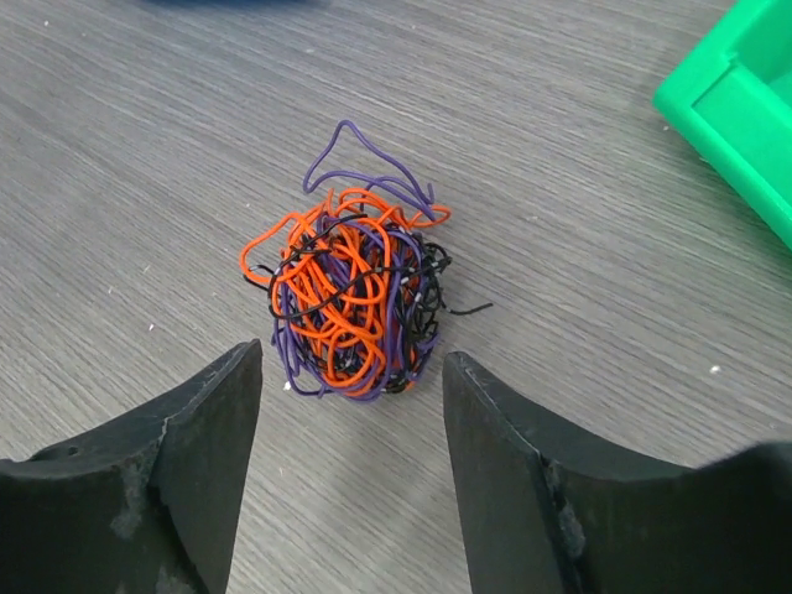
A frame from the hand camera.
**Question:** quick check: the green bin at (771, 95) left or right of the tool tip
Format: JSON
**Answer:** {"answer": "right"}

**Question:** Estimate how much forward motion is left before the fingertips draw level with the green bin. Measure in cm. Format: JSON
**Answer:** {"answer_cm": 9.1}

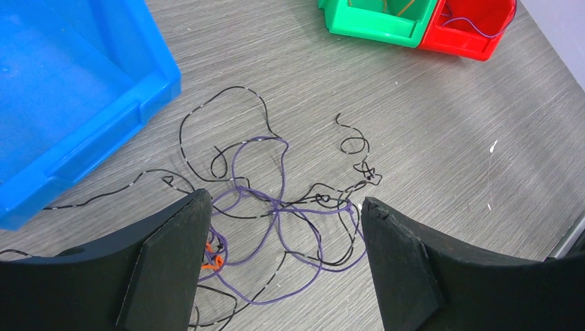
**Question:** quick check: the blue bin at (90, 75) left or right of the tool tip
Format: JSON
**Answer:** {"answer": "left"}

**Question:** Estimate how much forward motion is left before the fingertips draw level with the red bin at (456, 39). Measure in cm. Format: JSON
**Answer:** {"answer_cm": 28.2}

